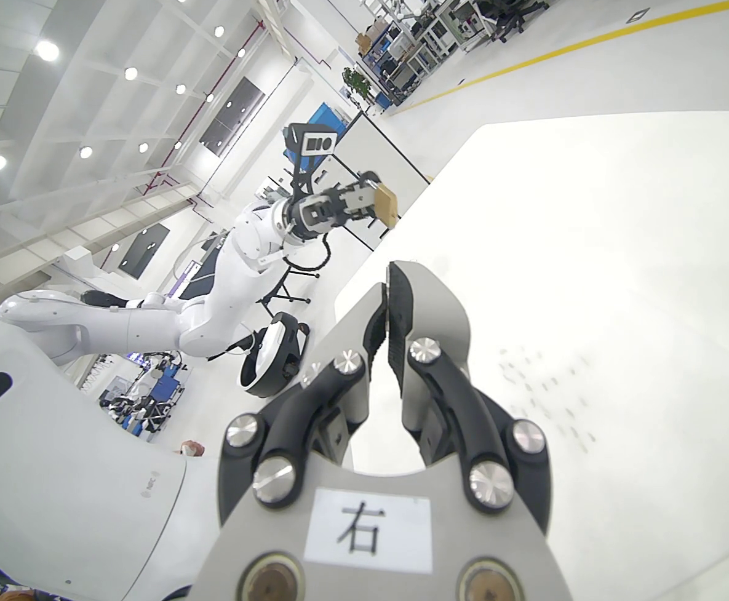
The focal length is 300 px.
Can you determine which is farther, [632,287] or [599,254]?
[599,254]

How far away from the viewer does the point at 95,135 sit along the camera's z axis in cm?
404.2

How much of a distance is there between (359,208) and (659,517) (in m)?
0.36

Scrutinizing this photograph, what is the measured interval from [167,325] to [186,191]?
6.65 meters

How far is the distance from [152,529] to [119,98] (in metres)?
5.87

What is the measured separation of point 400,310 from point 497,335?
10.72 inches

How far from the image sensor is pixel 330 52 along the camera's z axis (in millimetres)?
5331

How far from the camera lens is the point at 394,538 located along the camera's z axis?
2.06 inches

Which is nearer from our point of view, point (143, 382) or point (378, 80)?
point (143, 382)

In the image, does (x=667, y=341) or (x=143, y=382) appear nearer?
(x=667, y=341)

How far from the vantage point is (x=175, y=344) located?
1.933 feet

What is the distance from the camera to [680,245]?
228mm

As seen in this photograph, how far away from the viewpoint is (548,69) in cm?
214.8

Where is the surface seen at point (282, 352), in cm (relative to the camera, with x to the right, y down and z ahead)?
(-59.9, 38.0, 226.0)

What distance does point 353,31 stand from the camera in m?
4.72

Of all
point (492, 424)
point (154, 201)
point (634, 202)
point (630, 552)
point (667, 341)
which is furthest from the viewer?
point (154, 201)

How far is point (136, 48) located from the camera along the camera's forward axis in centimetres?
359.1

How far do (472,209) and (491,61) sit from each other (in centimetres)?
422.6

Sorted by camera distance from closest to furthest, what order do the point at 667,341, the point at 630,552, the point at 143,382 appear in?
the point at 630,552 → the point at 667,341 → the point at 143,382

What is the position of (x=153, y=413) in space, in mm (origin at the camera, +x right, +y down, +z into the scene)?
(-2992, 1612, 4222)

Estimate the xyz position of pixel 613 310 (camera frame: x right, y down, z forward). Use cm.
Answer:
(22.0, 0.9, 24.9)

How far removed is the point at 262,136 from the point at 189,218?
2219mm

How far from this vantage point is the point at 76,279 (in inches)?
174.10
